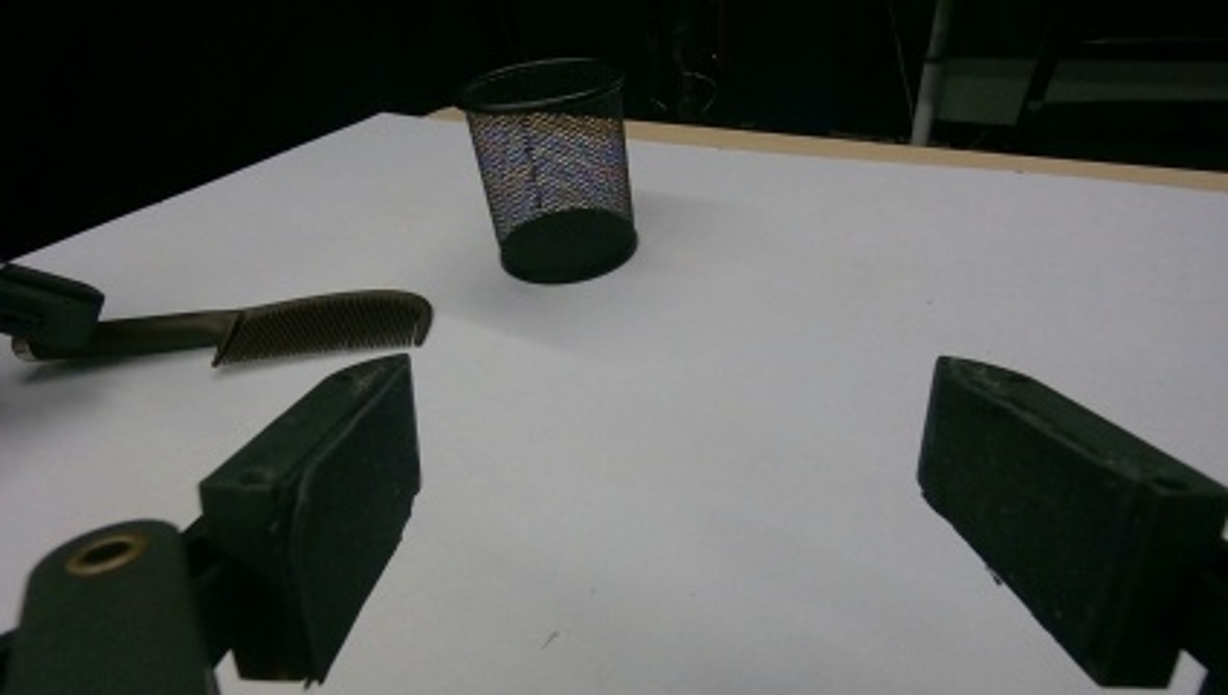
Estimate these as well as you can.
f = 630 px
the cup, width
Round it.
Answer:
Close to 0.08 meters.
How long is the cup at its longest point? Round it.
Answer:
Roughly 0.13 meters.
How far is it from the comb at (369,319) over to the cup at (543,108)? Round it.
Answer:
Straight line: 0.14 meters.
